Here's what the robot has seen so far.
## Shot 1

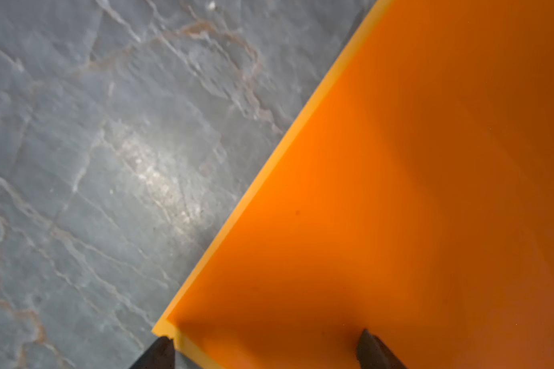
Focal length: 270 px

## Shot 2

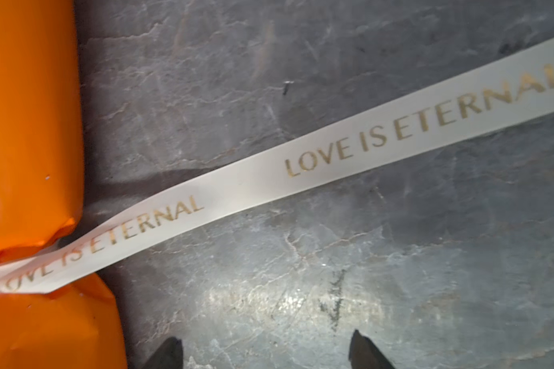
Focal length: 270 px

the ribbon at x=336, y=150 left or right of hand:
Right
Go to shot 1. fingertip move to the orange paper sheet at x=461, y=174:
6.3 cm to the right, 5.5 cm up, 1.7 cm forward
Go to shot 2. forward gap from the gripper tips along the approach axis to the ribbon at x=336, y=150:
6.8 cm
